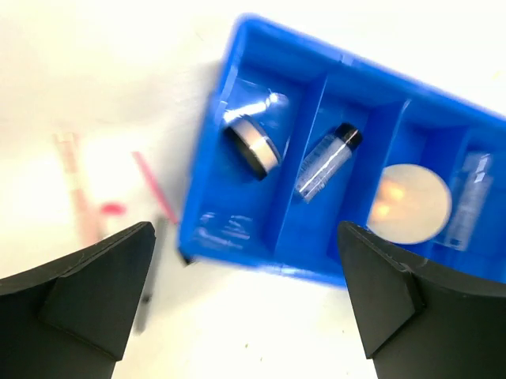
What's the camera depth reading for the tray @ (238, 238)? Tell me briefly. -> It's about 324 millimetres away.
Measure longest side of the black round compact @ (251, 147). Tell me briefly. -> Best guess, 55 millimetres.
Judging by the image, how wide do you think the black cap @ (349, 135) is? Tell me briefly. -> That'd be about 27 millimetres.
